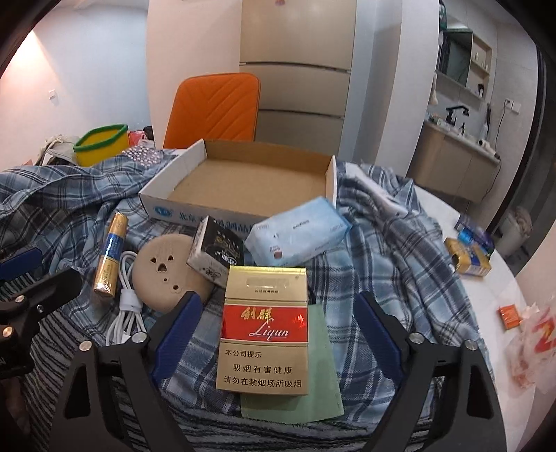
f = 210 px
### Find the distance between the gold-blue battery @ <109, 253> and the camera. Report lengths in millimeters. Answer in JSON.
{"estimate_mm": 145}

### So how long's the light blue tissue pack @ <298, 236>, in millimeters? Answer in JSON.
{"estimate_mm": 84}

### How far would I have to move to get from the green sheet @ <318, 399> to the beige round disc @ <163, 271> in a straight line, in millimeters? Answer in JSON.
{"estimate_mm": 164}

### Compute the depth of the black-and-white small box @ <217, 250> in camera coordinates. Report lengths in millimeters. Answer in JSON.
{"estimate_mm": 167}

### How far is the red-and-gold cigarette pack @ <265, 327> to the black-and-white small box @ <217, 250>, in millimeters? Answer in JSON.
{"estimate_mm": 74}

